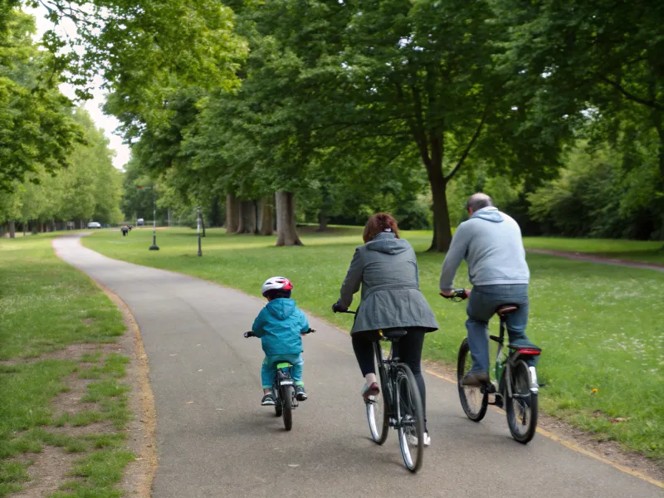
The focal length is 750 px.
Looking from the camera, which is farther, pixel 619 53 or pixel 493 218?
pixel 619 53

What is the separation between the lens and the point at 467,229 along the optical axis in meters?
5.80

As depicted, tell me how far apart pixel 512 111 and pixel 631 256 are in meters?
7.93

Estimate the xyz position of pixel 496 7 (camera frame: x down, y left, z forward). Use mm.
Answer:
(-7223, -4919, 22312)

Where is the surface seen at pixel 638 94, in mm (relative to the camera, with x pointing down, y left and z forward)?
(-6071, -12028, 29312)

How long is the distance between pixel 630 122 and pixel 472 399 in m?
27.6

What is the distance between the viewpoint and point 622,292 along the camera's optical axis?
1684 centimetres

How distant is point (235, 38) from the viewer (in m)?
19.5

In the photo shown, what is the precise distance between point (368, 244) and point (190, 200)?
48952mm

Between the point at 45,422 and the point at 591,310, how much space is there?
10.7 metres

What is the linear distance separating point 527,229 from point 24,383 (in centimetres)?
5892

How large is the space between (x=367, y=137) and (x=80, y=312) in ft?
62.3

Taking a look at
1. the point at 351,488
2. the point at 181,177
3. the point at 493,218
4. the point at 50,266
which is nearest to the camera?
the point at 351,488

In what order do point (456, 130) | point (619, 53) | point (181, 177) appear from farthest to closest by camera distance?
point (181, 177)
point (456, 130)
point (619, 53)

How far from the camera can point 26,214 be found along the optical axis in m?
65.6

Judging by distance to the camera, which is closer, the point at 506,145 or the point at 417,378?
the point at 417,378

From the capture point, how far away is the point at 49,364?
909 centimetres

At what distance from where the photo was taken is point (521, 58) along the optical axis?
21047mm

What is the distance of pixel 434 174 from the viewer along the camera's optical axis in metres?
31.7

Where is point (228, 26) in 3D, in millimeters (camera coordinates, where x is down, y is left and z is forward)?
(-5670, 2629, 19016)

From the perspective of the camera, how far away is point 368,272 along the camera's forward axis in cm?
548

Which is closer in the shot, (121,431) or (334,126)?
(121,431)

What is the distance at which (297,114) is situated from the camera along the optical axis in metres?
27.1
